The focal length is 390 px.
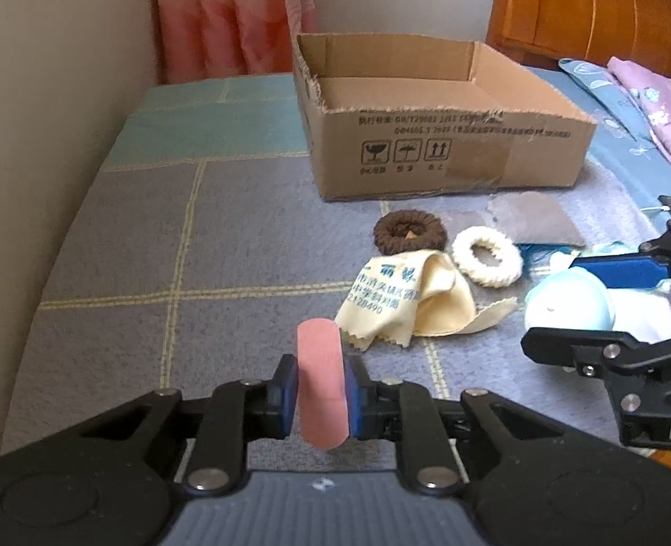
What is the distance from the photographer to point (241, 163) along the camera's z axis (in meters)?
0.327

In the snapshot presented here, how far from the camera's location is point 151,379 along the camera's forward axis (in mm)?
191

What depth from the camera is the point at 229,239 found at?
263mm

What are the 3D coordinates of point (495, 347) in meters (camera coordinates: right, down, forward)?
(0.096, 0.044, 0.216)

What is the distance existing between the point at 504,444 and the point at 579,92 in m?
1.239

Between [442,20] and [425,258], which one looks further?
[442,20]

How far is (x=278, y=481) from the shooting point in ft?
0.191

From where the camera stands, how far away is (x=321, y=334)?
17.3 centimetres

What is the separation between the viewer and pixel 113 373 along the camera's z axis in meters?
0.190

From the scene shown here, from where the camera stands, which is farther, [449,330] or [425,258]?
[449,330]

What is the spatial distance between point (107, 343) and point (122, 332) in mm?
12

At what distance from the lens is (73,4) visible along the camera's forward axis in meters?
0.253

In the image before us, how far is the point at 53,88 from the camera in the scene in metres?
0.246

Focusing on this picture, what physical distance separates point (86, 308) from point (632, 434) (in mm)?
290

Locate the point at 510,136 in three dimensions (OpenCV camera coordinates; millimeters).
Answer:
(139, -107, 273)

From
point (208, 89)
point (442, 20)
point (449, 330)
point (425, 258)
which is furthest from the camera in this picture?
point (442, 20)

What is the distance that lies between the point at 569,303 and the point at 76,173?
0.395m

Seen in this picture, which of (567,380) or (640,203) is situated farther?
(640,203)

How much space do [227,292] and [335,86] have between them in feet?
1.016

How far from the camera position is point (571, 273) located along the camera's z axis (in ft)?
0.527

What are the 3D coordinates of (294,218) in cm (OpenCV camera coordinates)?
(-2.9, -4.0, 28.1)

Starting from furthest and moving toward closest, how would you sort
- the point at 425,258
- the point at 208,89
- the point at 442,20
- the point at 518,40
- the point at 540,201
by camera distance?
1. the point at 442,20
2. the point at 518,40
3. the point at 208,89
4. the point at 540,201
5. the point at 425,258

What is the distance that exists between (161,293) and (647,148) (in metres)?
1.100
